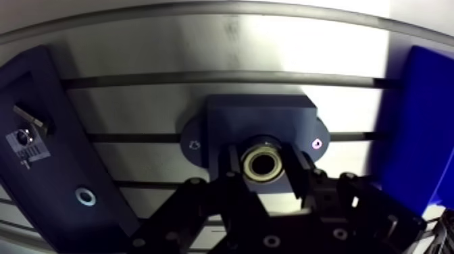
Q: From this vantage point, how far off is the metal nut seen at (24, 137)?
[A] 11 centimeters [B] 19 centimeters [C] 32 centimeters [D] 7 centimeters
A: B
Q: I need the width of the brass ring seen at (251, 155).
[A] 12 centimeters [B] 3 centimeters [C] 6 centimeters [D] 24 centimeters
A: B
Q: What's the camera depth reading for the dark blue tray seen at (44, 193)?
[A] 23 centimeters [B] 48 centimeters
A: A
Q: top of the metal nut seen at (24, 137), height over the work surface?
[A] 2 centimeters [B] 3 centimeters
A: A
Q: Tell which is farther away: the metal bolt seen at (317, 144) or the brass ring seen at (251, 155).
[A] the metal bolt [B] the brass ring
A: A
